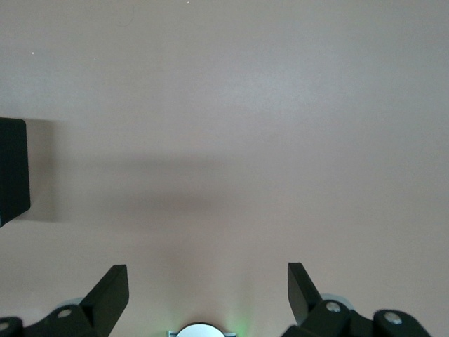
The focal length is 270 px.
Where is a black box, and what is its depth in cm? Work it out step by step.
Pixel: (15, 180)
Edges: (15, 119), (15, 217)
Apparent size = 217 - 119 = 98 px
Real size: about 22.3 cm
Distance = focal length * real size / apparent size = 270 * 22.3 / 98 = 61.4 cm
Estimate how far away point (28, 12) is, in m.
0.595
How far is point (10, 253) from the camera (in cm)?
70.3
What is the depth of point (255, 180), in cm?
65.1
